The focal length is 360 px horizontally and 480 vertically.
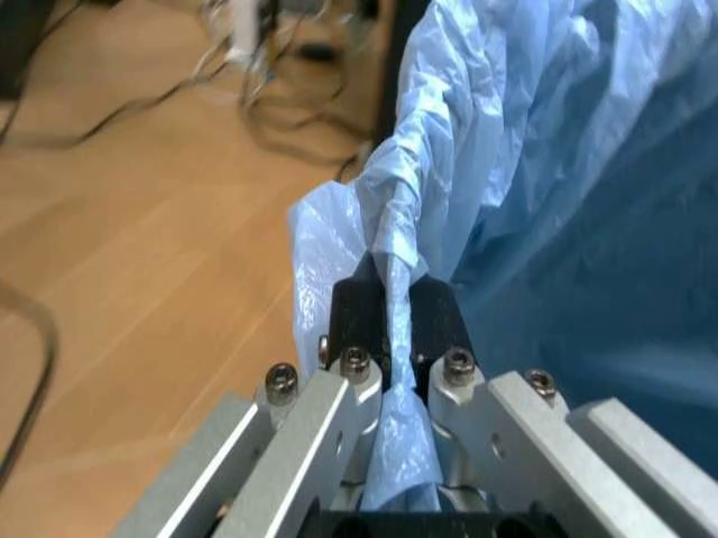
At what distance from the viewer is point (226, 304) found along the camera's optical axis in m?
0.560

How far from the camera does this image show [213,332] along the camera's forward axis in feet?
1.740

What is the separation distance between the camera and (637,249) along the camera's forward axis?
17.4cm

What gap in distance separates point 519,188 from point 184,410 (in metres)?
0.443

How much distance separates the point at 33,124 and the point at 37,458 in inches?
23.10

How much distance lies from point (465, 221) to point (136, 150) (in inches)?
30.80

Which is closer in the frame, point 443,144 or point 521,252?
point 443,144

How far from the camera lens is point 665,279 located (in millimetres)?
171

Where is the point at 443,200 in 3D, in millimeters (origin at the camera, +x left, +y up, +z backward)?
(-32, 20, -136)

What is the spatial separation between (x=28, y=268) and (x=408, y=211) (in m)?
0.671

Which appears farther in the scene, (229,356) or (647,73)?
(229,356)

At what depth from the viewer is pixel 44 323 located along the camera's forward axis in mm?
498

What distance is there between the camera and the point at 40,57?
0.879 metres

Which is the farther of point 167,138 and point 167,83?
point 167,83

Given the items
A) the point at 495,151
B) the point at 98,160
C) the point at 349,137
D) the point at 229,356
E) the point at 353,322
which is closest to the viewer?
the point at 353,322

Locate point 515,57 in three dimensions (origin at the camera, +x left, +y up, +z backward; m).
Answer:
(-0.065, 0.066, -0.148)

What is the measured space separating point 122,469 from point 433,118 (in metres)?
0.463

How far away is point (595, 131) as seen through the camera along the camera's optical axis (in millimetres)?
156

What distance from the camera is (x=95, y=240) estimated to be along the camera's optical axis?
591 mm

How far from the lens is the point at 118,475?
40.8cm

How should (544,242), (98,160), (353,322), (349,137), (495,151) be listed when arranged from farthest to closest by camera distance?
(349,137), (98,160), (544,242), (495,151), (353,322)

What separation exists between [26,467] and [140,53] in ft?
2.822

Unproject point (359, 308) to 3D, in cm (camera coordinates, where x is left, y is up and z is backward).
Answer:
(-0.1, -0.8, -10.8)
